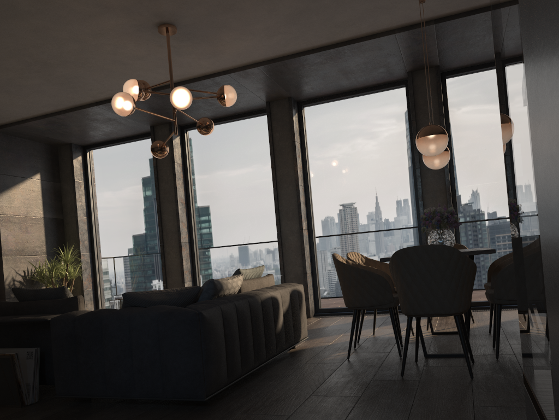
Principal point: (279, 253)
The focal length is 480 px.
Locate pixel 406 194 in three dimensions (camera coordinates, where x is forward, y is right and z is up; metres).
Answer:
(6.31, 1.67, 0.78)

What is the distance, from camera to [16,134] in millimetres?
7154

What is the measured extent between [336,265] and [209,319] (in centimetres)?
137

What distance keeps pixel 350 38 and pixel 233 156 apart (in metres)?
2.71

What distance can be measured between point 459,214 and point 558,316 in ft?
19.6

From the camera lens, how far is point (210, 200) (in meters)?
7.34

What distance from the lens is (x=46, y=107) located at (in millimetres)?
6287

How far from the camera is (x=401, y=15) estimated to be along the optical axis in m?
4.63

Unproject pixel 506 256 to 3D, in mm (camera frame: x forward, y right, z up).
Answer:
(4317, 2036, -22)

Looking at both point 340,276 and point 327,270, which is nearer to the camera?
point 340,276

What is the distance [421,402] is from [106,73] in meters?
4.79

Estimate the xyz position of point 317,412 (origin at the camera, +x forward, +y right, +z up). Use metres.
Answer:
(2.56, 0.20, -0.84)

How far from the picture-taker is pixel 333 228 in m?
6.67

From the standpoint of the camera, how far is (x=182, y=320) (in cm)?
274

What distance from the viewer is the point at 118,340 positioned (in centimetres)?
289

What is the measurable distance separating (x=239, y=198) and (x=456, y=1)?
3.81m

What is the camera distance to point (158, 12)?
420 cm

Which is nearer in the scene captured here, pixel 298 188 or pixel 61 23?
pixel 61 23

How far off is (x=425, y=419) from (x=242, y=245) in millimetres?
5096

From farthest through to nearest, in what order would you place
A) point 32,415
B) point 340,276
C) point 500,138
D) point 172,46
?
point 500,138 → point 172,46 → point 340,276 → point 32,415

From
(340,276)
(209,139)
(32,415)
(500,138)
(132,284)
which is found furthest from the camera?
(132,284)

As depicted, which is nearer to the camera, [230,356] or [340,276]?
[230,356]

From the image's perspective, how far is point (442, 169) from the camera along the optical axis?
590 centimetres
